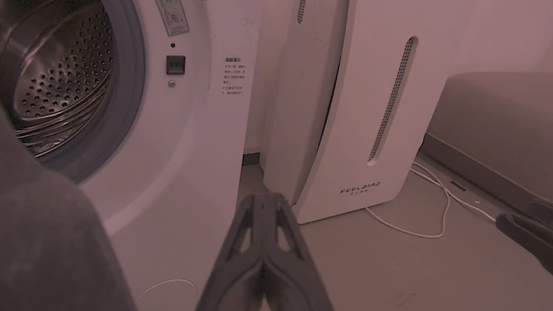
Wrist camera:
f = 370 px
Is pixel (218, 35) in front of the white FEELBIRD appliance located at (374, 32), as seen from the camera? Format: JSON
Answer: {"result": true}
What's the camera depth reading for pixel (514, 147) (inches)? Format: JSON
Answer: {"result_in": 44.1}
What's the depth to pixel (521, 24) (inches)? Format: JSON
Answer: {"result_in": 54.8}
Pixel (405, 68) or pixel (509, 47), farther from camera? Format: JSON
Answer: {"result": "pixel (509, 47)"}
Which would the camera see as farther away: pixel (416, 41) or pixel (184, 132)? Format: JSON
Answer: {"result": "pixel (416, 41)"}
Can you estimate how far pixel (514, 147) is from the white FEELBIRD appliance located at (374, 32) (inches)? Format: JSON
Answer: {"result_in": 26.9}
